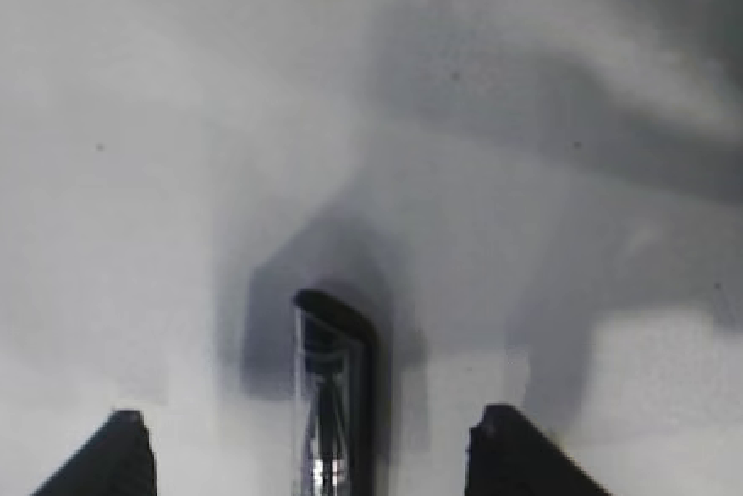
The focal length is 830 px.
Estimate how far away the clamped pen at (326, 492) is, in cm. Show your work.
Real size ≈ 1.3 cm
Endpoints: (293, 492), (373, 493)
Apparent size = √((373 - 293)² + (493 - 492)²) = 80 px
Depth = focal length × real size / apparent size = 830 × 1.3 / 80 = 13.5 cm
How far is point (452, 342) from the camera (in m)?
0.131
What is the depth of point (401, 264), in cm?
12.9
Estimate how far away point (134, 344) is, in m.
0.141
